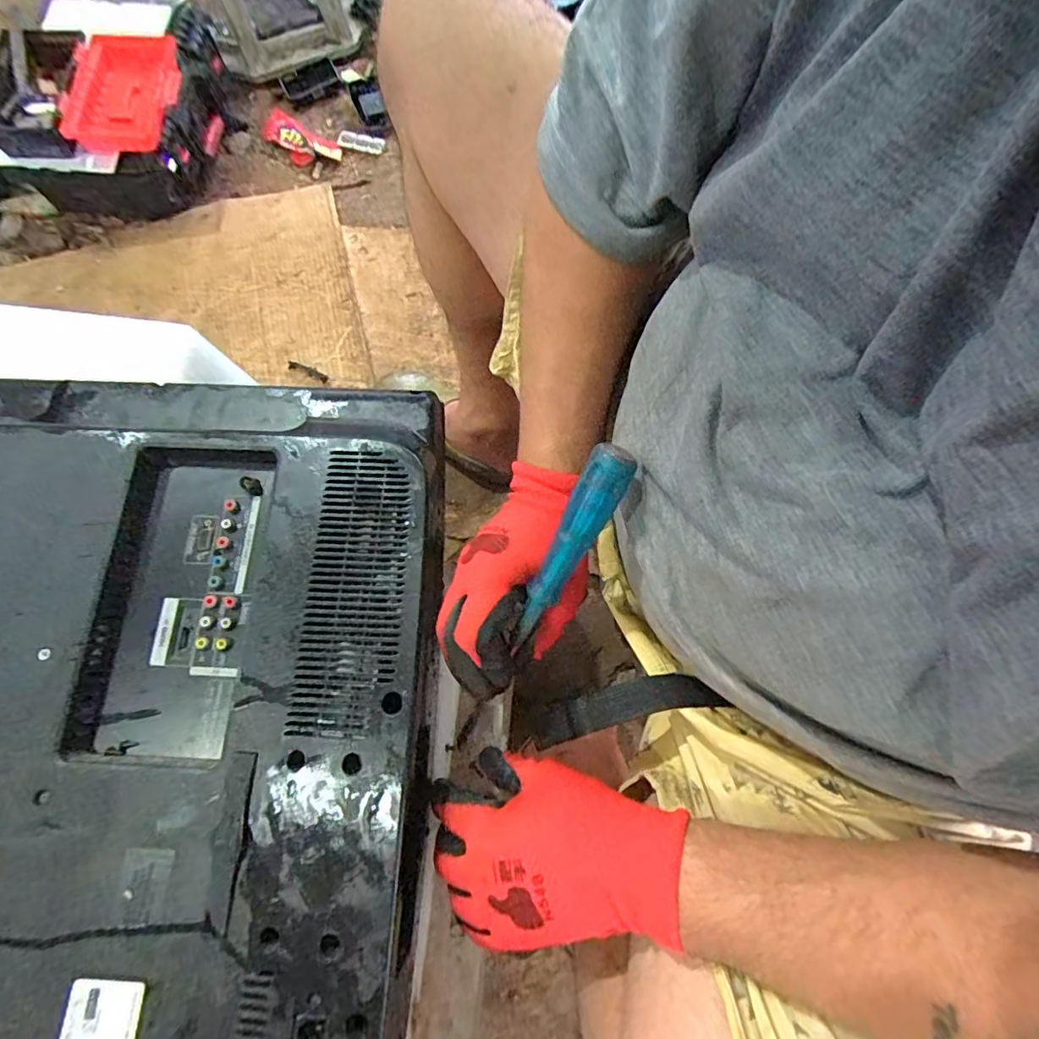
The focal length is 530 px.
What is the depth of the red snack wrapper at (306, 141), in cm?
98.9
